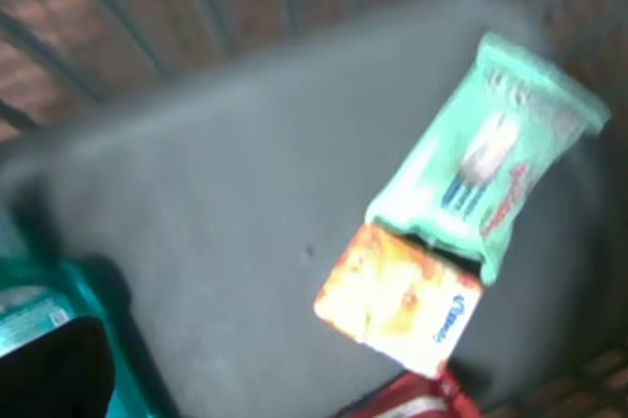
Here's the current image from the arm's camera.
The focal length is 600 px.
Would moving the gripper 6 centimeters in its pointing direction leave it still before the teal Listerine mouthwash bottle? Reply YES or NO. YES.
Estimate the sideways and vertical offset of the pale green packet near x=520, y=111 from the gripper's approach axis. Right by 7.1 centimeters; down by 6.1 centimeters.
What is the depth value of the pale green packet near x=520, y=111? 33.8 centimeters.
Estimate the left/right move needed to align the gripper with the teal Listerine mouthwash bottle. Left by 17.3 centimeters.
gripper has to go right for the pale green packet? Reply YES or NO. YES.
